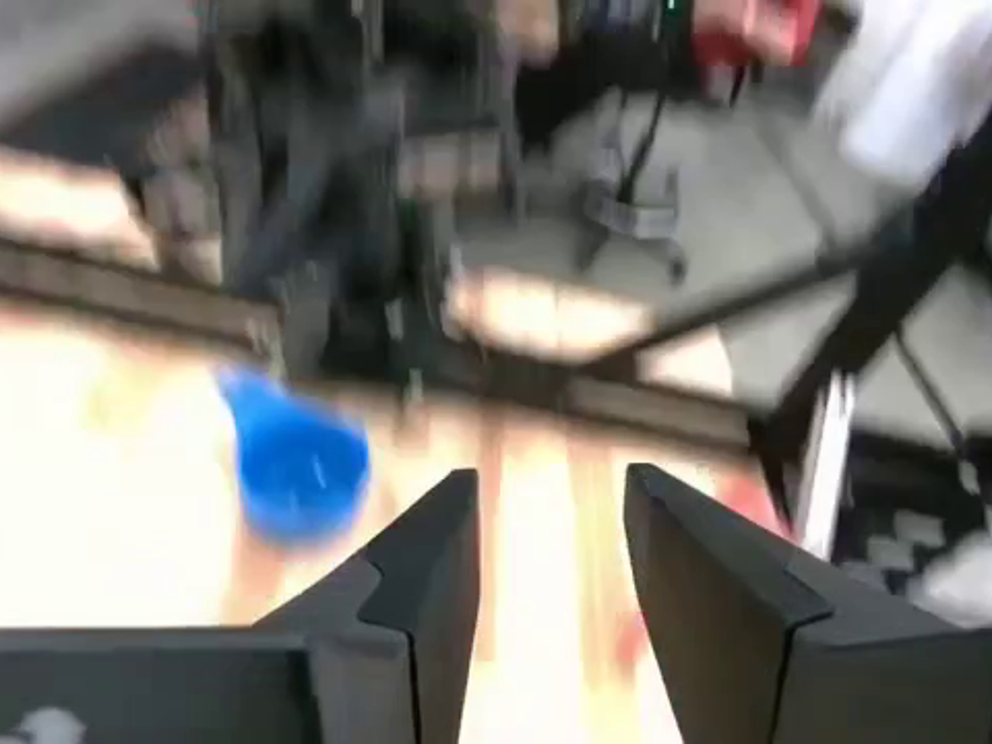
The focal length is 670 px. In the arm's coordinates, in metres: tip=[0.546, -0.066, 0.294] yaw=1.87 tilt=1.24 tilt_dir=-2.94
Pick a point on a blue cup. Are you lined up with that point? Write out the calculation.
Blue cup: at (302, 453)
Spot straight below the gripper: below the picture
Gap right in the picture ≈ -0.066 m
Gap up in the picture ≈ 0.227 m
Picture right, in the arm's axes = (cos(yaw), sin(yaw)) = (cos(1.87), sin(1.87)) = (-0.295, 0.956)
Picture up, in the arm's axes = (-sin(yaw), cos(yaw)) = (-0.956, -0.295)
Move = gap right × picture right + gap up × picture up = -0.066 × (-0.295, 0.956) + 0.227 × (-0.956, -0.295) = (-0.198, -0.130) m
Target = tip + move = (0.546, -0.066) + (-0.198, -0.130) = (0.348, -0.196) m
Distance to move = √((-0.198)² + (-0.130)²) = 0.237 m
Lined up (within 0.02 m)? 0.237 ≥ 0.02, so no
